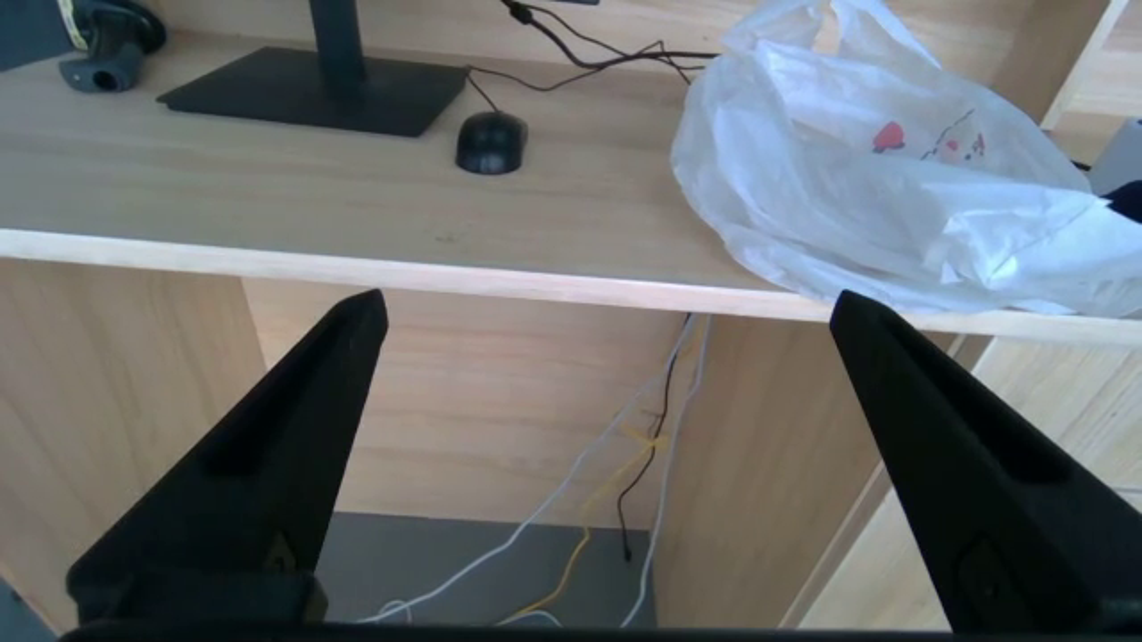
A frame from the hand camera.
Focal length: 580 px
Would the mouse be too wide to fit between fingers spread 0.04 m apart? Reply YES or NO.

YES.

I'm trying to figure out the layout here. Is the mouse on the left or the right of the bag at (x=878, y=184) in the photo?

Left.

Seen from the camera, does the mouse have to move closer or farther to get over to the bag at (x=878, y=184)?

Closer.

